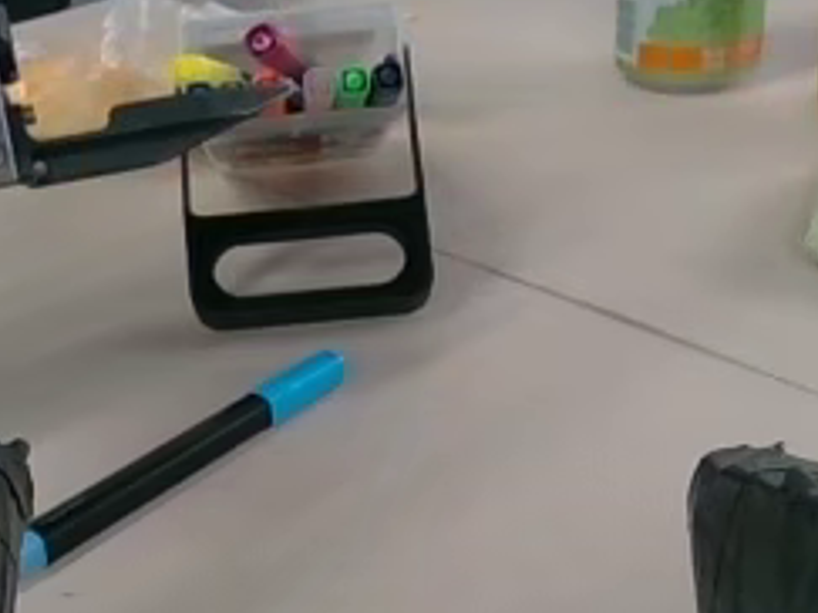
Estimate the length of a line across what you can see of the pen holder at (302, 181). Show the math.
True span ≈ 9.8 cm
Edges: (289, 13), (314, 322)
Apparent span = sqrt((314 - 289)^2 + (322 - 13)^2) = 310 px
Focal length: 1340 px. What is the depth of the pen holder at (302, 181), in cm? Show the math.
Depth = focal length * true span / apparent span = 1340 * 9.8 / 310 = 42.4 cm
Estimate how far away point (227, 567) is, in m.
0.316
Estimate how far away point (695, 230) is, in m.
0.448
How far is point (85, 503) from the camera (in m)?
0.332
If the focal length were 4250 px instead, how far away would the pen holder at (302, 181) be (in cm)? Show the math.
Depth = focal length * true span / apparent span = 4250 * 9.8 / 310 = 134.4 cm
